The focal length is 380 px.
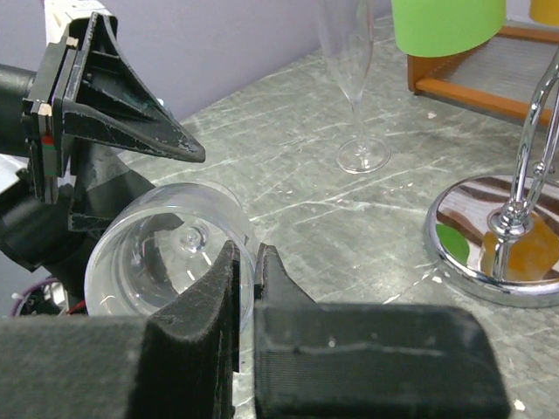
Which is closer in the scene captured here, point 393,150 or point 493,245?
point 493,245

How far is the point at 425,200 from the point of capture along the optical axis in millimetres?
418

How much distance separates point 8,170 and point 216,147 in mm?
294

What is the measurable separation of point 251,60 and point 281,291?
2.263 feet

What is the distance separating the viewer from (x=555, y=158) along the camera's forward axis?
1.352ft

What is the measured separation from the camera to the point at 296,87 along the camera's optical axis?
0.660 metres

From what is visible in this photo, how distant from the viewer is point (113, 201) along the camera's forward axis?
27.0 cm

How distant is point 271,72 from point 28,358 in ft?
2.493

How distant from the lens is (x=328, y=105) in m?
0.596

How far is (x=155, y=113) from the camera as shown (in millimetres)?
234

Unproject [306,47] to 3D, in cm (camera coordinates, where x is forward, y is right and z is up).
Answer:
(74.9, 5.2, 32.1)

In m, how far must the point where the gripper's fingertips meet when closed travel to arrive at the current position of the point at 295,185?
0.344

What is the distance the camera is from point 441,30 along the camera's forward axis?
0.283m

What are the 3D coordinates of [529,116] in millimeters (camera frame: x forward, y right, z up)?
(295, 193, 72)

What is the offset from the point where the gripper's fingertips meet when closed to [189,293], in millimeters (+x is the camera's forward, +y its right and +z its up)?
(-56, -12, -3)

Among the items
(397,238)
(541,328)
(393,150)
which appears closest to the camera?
(541,328)

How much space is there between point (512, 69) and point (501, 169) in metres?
0.206

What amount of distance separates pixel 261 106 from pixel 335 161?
0.212 m

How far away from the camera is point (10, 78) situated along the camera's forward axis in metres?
0.219

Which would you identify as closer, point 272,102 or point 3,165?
point 3,165

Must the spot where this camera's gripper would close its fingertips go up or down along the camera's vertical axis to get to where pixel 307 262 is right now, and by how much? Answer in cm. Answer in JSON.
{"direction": "down", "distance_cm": 3.8}

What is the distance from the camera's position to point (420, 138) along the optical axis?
490 millimetres

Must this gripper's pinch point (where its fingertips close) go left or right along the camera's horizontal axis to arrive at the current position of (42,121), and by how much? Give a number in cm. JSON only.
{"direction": "left", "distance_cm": 11.5}

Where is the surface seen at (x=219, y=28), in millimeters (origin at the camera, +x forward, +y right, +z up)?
(653, -105, 316)

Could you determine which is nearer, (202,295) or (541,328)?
(202,295)

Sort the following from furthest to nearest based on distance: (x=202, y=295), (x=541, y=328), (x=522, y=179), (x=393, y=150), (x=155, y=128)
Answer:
(x=393, y=150) > (x=522, y=179) > (x=541, y=328) > (x=155, y=128) > (x=202, y=295)

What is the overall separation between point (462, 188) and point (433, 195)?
37 mm
